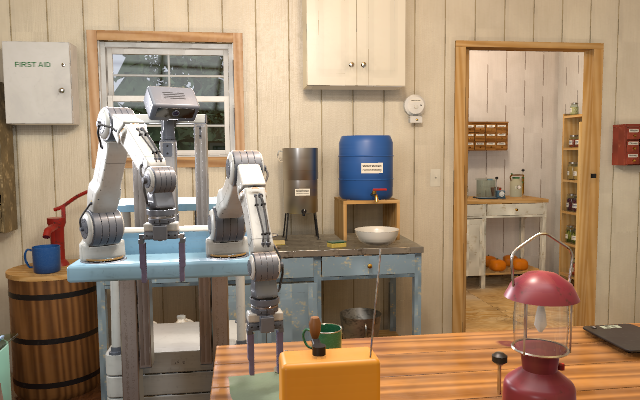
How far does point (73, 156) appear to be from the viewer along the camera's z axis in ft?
11.197

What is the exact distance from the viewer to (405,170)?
3706 millimetres

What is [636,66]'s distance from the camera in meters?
3.873

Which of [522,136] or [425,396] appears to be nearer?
[425,396]

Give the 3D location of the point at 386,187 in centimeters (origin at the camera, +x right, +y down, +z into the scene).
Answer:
(39.5, -7.4, 336.4)

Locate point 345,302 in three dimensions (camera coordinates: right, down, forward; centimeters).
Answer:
(16.7, 67.3, 372.2)

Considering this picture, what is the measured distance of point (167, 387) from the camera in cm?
203.1

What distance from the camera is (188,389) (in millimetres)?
2042

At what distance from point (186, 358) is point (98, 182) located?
75.7 centimetres

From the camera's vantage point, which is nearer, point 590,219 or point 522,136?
point 590,219

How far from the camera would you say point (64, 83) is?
10.603ft

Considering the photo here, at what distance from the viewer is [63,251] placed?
10.677 ft

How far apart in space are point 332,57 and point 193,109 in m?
1.757

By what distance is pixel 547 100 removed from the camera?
5.919m

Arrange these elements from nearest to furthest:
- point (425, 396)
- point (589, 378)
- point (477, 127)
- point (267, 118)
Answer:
point (425, 396)
point (589, 378)
point (267, 118)
point (477, 127)

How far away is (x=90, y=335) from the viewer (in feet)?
10.322

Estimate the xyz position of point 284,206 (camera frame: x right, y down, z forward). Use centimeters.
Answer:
(-21.5, 3.9, 342.9)

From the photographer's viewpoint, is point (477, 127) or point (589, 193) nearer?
point (589, 193)

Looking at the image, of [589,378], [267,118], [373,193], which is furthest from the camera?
[267,118]

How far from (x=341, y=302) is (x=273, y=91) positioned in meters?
1.429

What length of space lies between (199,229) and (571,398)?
117.2 centimetres

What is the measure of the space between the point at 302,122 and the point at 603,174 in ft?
6.925

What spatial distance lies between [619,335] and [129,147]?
1.466m
